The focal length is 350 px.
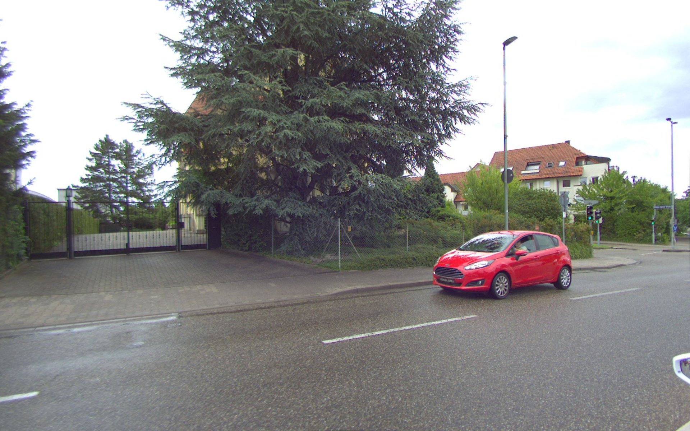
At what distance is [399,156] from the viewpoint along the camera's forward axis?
14.0 meters

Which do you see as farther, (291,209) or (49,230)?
(49,230)

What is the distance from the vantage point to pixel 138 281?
29.2ft

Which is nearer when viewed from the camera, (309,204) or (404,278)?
(404,278)

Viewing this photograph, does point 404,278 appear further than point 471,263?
Yes

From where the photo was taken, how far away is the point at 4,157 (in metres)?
7.64

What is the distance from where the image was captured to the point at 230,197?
12.1 meters

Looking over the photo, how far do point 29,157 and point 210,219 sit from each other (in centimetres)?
628

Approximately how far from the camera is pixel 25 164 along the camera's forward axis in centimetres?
951

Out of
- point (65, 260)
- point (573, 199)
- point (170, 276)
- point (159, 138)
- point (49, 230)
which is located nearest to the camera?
point (170, 276)

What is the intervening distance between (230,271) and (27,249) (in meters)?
7.03

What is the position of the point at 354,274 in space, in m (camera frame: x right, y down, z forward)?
(0.20, 1.62, 10.52)

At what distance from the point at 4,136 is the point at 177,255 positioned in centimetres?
574

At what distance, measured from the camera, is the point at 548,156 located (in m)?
55.8

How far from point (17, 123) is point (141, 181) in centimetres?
5161

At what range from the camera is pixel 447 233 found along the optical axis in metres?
14.7

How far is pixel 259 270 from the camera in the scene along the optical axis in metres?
10.6

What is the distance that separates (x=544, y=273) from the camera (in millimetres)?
8543

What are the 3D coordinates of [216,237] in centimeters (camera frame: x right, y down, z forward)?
(-532, 77, 1438)

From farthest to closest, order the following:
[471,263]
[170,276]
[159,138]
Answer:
[159,138] → [170,276] → [471,263]

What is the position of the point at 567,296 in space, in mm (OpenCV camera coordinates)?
(5393, 1842, 8669)

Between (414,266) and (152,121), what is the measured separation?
9.88 meters

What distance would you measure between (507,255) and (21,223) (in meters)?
13.9
